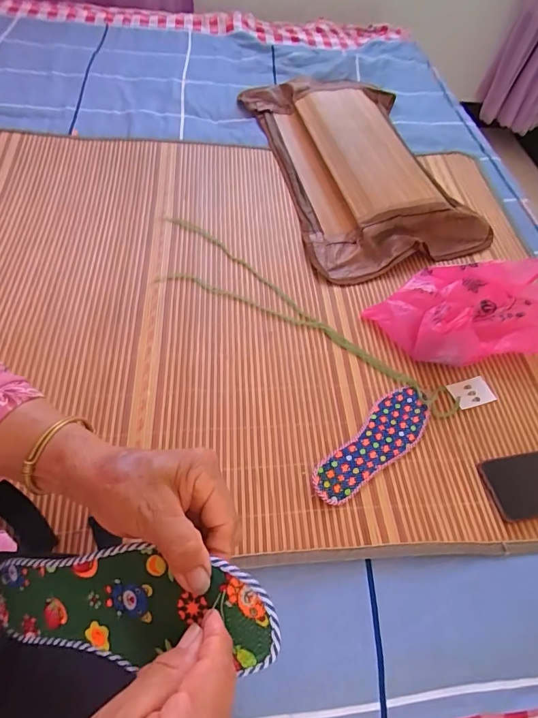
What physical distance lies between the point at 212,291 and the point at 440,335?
1.176ft

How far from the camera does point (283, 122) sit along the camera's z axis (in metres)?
0.93

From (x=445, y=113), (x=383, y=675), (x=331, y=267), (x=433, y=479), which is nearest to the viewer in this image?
(x=383, y=675)

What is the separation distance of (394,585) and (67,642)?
33.2 centimetres

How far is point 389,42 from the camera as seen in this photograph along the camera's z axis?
1.17 metres

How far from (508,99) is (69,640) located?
7.225 feet

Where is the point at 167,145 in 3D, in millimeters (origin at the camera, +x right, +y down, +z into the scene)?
(-210, -444, 825)

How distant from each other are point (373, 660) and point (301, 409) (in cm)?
28.6

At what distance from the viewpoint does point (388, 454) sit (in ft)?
1.70

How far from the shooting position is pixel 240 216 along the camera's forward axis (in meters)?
0.75

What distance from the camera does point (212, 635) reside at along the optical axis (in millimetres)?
206

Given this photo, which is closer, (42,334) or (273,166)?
(42,334)

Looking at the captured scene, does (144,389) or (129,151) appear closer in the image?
(144,389)

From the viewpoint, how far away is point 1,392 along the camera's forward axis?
0.952 ft

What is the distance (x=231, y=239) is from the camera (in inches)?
28.71

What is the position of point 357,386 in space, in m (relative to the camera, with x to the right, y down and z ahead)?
(0.127, 0.040, 0.574)

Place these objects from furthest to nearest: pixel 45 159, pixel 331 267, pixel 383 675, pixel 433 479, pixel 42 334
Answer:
pixel 45 159, pixel 331 267, pixel 42 334, pixel 433 479, pixel 383 675

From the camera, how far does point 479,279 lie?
0.62 meters

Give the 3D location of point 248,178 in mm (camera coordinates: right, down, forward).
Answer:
(-42, -364, 803)

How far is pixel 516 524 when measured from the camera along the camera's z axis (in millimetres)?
479

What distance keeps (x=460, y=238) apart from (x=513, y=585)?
1.920 ft

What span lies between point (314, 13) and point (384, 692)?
67.25 inches

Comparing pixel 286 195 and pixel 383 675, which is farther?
pixel 286 195
